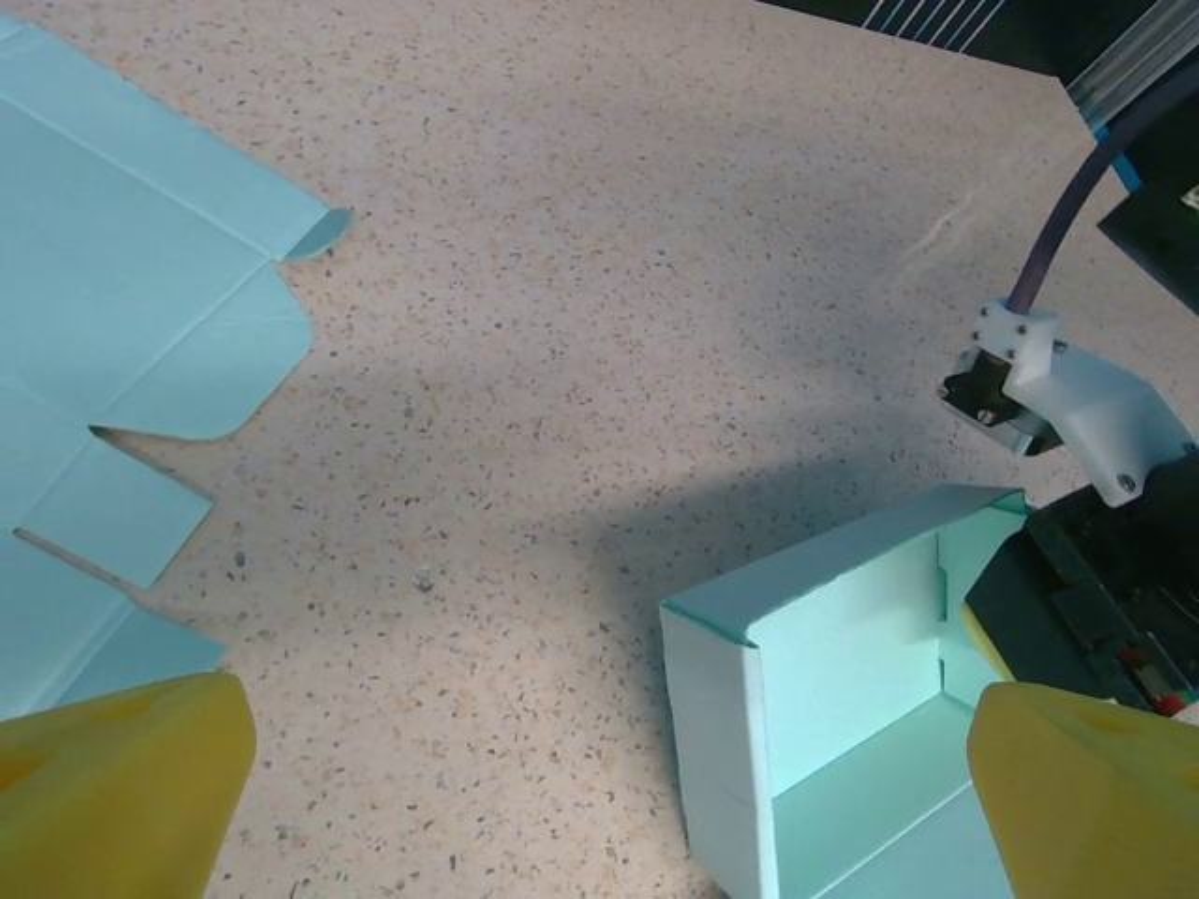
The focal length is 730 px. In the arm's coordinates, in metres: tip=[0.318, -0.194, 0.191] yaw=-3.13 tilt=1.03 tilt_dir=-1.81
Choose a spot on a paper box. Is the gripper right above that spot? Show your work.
Paper box: pixel (827, 675)
Going straight down, the gripper lands at: (403, 796)
Error right in the picture ≈ 0.159 m
Error up in the picture ≈ 0.048 m
Picture right, in the arm's axes = (cos(yaw), sin(yaw)) = (cos(-3.13), sin(-3.13)) = (-1.000, -0.012)
Picture up, in the arm's axes = (-sin(yaw), cos(yaw)) = (0.012, -1.000)
Move = error right * picture right + error up * picture up = 0.159 * (-1.000, -0.012) + 0.048 * (0.012, -1.000) = (-0.158, -0.050) m
New position = tip + move = (0.318, -0.194) + (-0.158, -0.050) = (0.160, -0.244) m
Length of the move = sqrt((-0.158)^2 + (-0.050)^2) = 0.166 m
Lined up (within 0.02 m)? 0.166 >= 0.02, so no
